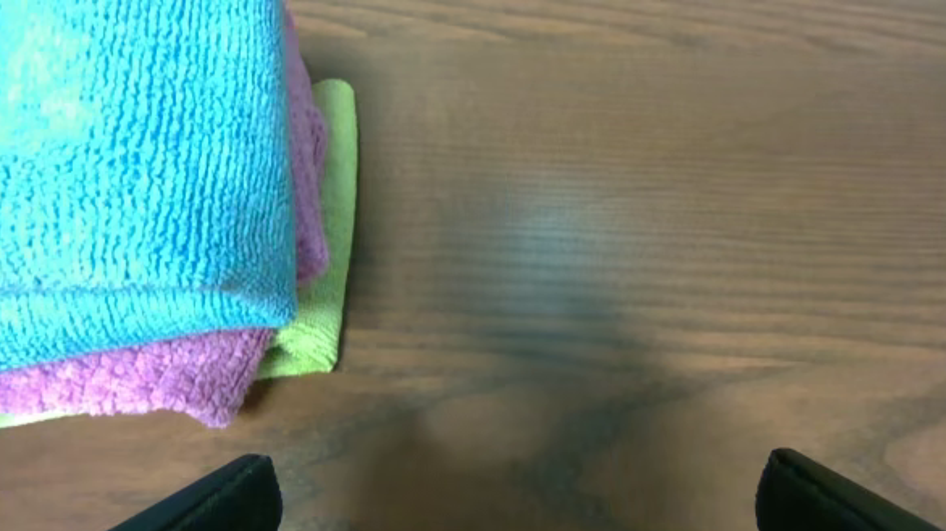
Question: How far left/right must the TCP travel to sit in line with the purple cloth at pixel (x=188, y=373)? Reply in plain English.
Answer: Roughly 8.6 centimetres to the left for the purple cloth at pixel (x=188, y=373).

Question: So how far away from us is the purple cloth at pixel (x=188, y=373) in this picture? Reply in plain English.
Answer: Roughly 14.0 centimetres.

